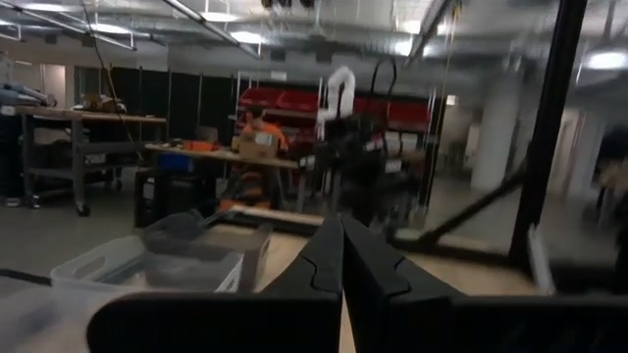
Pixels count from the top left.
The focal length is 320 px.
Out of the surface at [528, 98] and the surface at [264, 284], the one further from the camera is the surface at [528, 98].
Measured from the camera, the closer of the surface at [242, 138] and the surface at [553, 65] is the surface at [553, 65].
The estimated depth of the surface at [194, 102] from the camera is 15.0 feet.
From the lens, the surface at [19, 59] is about 15.5 feet away.
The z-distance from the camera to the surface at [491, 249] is 2.6 feet.
